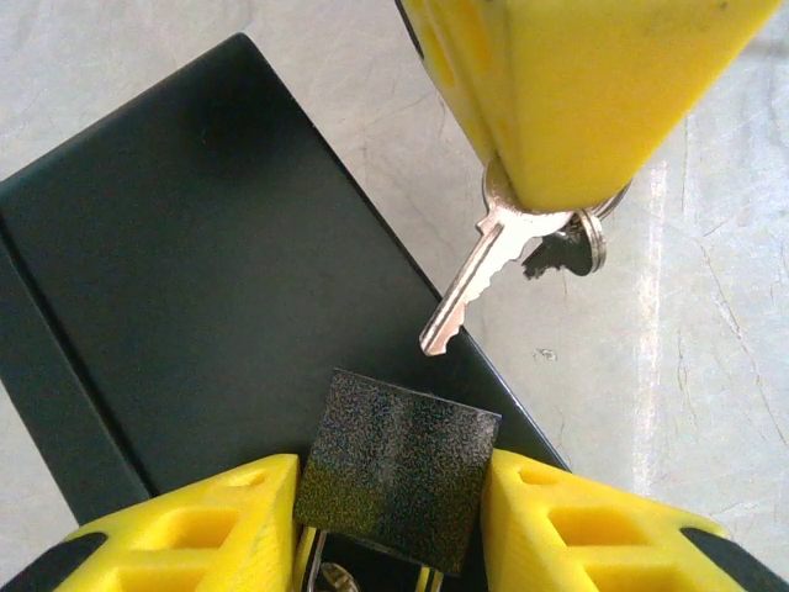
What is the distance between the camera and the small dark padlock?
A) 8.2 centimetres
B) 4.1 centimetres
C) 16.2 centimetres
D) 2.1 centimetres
A
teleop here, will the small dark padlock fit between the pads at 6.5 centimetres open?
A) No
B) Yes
B
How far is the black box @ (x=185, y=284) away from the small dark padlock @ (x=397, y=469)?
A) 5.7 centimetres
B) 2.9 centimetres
A
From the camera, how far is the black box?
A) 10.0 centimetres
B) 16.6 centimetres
A
